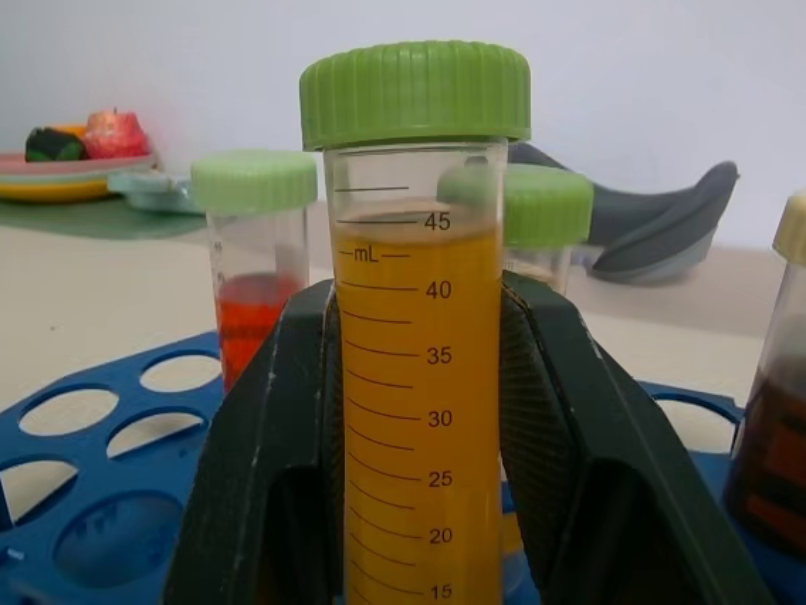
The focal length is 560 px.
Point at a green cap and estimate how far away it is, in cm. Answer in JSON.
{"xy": [407, 90], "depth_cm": 6.9}
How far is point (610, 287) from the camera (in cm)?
36.7
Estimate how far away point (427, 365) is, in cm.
7.8
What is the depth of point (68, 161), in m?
0.622
